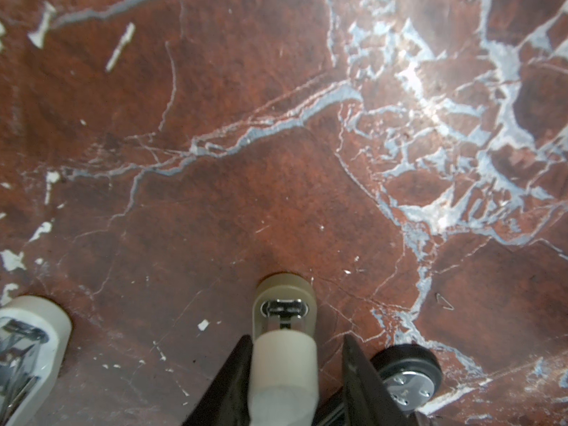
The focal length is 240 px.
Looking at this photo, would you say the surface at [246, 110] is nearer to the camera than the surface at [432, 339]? Yes.
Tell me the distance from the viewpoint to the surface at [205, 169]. The distance between the lens and the surface at [205, 169] is 3 inches.
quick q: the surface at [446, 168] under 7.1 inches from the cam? Yes.
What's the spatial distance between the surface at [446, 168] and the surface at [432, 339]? The 3D distance between the surface at [446, 168] and the surface at [432, 339] comes to 3 inches.
